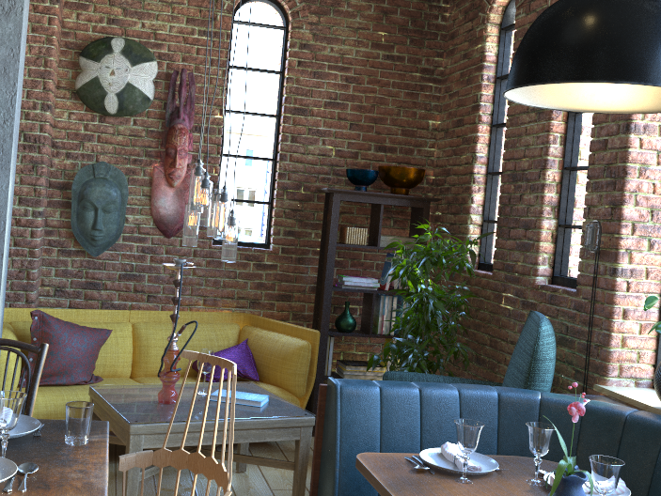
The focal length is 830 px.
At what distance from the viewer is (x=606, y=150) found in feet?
13.1

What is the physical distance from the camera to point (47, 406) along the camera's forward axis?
4.38 m

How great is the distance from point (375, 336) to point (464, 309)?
38.0 inches

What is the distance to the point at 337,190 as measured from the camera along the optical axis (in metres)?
5.49

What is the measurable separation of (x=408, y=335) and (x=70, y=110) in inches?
104

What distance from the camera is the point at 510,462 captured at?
9.89 feet

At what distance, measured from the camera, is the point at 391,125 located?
596cm

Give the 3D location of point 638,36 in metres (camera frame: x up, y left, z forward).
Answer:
(0.51, -0.74, 2.03)

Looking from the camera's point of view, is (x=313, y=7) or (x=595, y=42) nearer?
(x=595, y=42)

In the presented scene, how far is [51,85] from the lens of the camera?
197 inches

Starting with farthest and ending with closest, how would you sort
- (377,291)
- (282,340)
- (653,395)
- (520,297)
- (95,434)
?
(377,291), (282,340), (520,297), (653,395), (95,434)

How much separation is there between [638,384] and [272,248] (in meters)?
2.71

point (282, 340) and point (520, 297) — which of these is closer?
point (520, 297)

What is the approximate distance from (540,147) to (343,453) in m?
2.18

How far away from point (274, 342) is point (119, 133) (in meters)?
1.73

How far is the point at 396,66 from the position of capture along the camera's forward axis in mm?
5942

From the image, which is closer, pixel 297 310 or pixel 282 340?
pixel 282 340

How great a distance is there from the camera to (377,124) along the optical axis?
5945 millimetres

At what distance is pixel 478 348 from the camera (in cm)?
514

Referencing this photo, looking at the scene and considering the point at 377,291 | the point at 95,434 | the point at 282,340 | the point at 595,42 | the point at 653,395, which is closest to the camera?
the point at 595,42

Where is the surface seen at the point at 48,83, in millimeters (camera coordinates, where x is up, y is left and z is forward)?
(1015, 1738, 5001)

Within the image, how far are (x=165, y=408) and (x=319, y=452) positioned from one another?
0.89 meters

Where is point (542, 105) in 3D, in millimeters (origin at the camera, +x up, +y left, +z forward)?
(427, -634, 2503)
